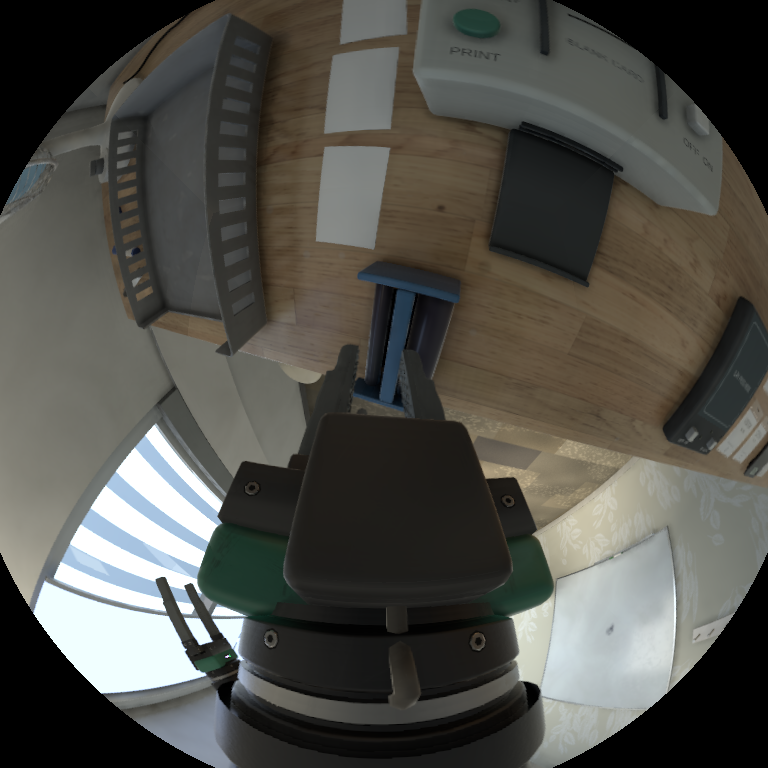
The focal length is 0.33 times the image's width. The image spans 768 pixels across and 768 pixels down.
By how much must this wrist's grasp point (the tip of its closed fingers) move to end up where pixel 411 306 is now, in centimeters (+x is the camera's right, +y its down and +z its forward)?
(2.1, -3.5, -0.5)

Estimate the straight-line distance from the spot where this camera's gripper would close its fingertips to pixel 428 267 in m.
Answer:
0.084

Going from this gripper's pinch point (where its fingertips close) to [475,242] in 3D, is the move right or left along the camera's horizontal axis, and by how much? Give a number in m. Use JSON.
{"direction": "right", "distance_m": 0.070}

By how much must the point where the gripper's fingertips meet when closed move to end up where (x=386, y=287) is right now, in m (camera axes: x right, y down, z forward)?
(0.005, -0.053, 0.007)

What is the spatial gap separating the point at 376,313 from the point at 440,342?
0.177ft

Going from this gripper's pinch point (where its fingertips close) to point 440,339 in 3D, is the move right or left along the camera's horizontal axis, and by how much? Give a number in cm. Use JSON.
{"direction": "right", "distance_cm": 4.6}

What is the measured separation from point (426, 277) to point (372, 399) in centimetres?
11.5

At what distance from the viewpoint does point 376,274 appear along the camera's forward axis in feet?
0.515

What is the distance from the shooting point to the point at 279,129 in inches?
4.87

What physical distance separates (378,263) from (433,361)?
89 mm

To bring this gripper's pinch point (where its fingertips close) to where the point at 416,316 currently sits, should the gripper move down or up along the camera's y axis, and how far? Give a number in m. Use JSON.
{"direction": "up", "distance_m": 0.033}

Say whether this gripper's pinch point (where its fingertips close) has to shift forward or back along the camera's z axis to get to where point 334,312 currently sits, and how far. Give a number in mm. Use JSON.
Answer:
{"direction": "forward", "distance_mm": 63}

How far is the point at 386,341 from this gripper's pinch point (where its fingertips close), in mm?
60

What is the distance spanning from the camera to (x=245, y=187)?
150 mm

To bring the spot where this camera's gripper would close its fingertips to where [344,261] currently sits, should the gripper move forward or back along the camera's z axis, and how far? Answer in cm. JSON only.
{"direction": "forward", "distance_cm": 2.8}

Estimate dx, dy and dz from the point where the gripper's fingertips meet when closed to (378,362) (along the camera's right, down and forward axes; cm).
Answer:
(-0.2, -0.2, 5.3)

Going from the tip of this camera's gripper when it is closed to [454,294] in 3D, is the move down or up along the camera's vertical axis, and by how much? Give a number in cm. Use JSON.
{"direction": "up", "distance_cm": 4.0}

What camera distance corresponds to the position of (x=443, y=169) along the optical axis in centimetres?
12.9

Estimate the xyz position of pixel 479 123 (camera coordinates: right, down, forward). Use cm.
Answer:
(6.5, -17.8, 9.7)

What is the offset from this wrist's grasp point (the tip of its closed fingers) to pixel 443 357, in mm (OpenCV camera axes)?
(58, -7, 60)
